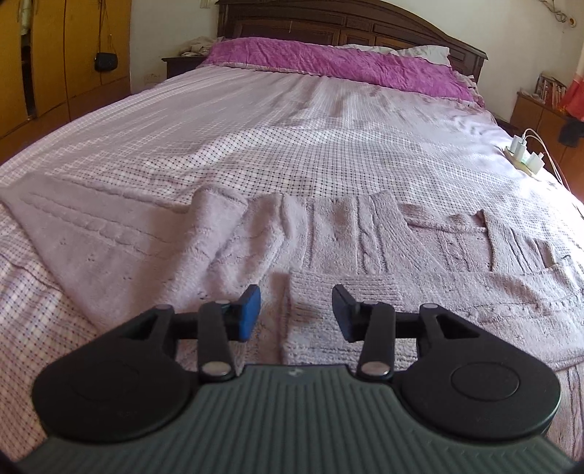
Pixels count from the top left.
the spot at pixel (326, 64) distance from lens = 1249 mm.
farther from viewpoint the spot at pixel (66, 176) vs the spot at pixel (251, 115) = The spot at pixel (251, 115).
Distance (the spot at pixel (285, 148), the spot at pixel (238, 154)) = 73 mm.
